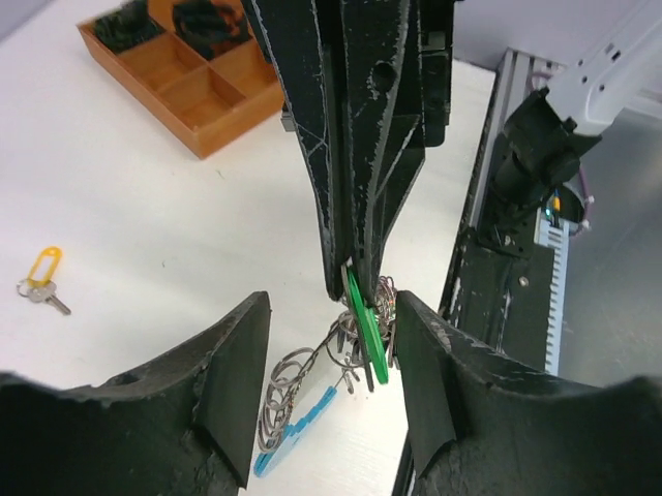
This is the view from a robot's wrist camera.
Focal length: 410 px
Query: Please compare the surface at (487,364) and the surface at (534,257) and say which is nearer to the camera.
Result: surface at (487,364)
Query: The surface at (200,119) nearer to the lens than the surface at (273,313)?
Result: nope
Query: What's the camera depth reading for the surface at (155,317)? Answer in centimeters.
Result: 41.9
